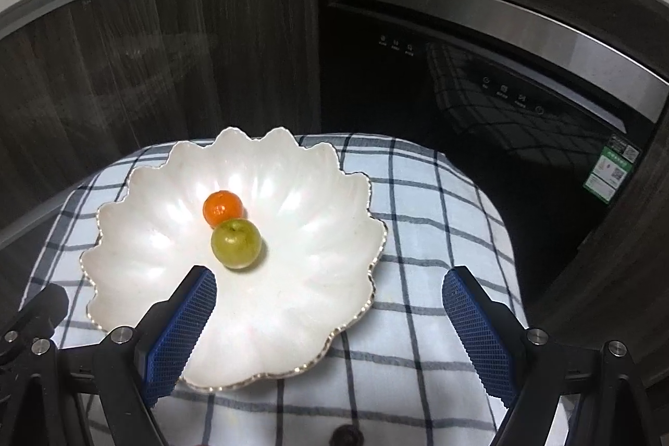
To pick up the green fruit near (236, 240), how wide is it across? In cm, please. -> ~4.7 centimetres
